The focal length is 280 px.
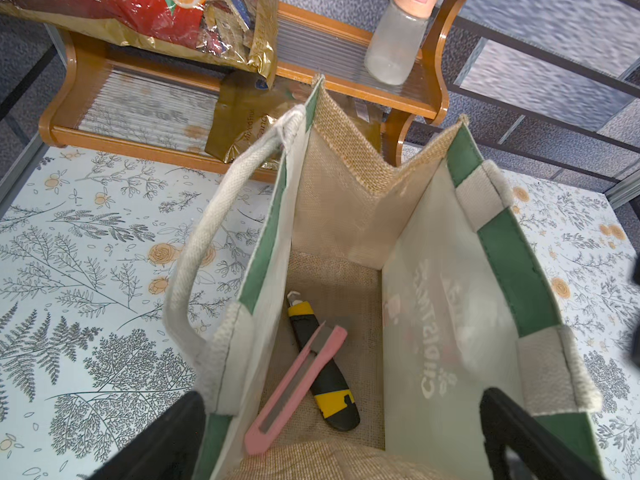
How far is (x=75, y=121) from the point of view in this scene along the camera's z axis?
0.409m

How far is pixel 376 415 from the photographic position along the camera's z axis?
0.320 metres

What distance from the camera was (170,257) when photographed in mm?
363

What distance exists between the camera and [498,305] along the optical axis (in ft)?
0.571

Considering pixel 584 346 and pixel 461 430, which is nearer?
pixel 461 430

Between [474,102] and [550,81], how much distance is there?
132 millimetres

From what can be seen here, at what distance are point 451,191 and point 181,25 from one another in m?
0.282

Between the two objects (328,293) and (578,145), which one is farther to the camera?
(578,145)

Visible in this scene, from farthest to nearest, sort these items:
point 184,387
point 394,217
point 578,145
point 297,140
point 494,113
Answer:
point 578,145 > point 494,113 > point 184,387 > point 394,217 > point 297,140

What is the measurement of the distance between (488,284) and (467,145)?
0.092 m

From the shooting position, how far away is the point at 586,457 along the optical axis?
0.378 ft

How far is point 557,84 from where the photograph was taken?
50.4cm

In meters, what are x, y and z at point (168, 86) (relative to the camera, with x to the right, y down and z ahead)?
(-0.248, -0.237, 0.489)

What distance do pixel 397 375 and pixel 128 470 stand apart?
0.275 metres

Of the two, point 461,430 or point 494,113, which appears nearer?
point 461,430

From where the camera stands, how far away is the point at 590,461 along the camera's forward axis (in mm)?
113

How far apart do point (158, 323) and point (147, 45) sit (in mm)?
265

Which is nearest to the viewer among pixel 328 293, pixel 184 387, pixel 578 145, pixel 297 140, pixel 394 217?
pixel 297 140

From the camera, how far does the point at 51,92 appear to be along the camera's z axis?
46.6cm

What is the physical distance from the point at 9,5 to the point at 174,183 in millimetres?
200

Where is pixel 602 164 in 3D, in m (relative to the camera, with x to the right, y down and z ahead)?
(0.691, -0.173, 0.648)

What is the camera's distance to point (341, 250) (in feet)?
1.133

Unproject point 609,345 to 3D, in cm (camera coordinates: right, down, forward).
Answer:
(50.2, 17.2, 45.8)
